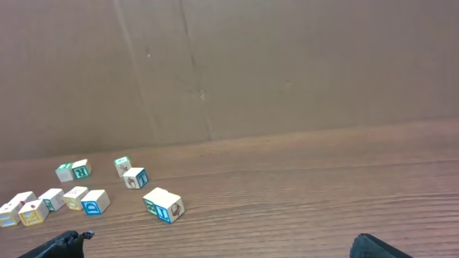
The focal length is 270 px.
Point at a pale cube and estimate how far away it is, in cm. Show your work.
Position in the image: (53, 197)
Edges: (48, 191), (60, 206)
Apparent span = sqrt((60 - 48)^2 + (206 - 191)^2) = 19 px
Real span ≈ 3.6 cm
Depth = focal length * real span / apparent span = 270 * 3.6 / 19 = 51.2 cm
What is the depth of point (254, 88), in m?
0.58
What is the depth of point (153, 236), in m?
0.38
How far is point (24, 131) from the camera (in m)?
0.77
